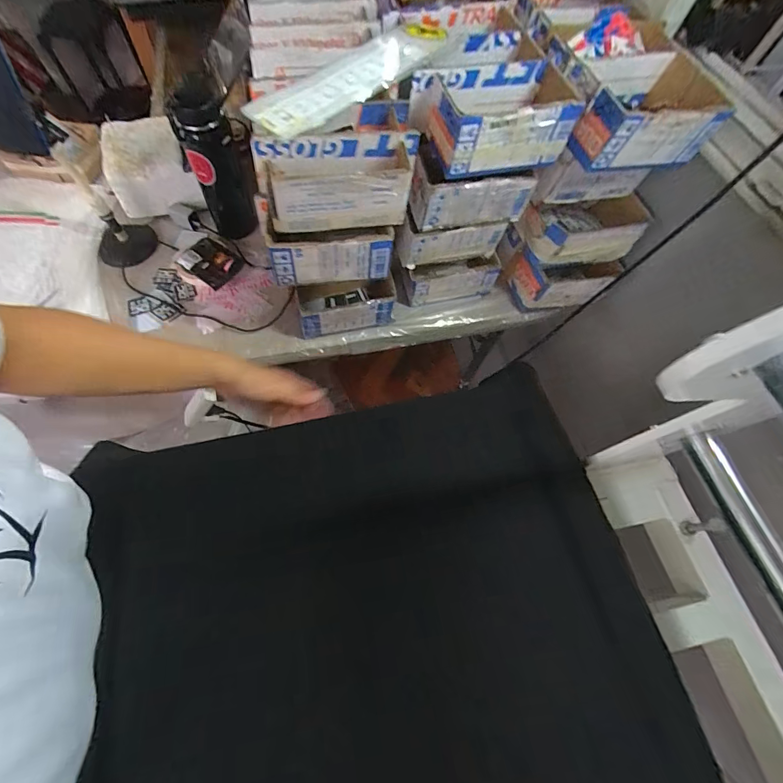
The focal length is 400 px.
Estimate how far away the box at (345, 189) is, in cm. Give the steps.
Edges: (258, 182), (413, 173)
Actual size ≈ 17.5 cm
Size in pixels = √((413 - 258)² + (182 - 173)²) = 155 px
Depth = focal length × actual size / size in pixels = 400 × 17.5 / 155 = 45.2 cm
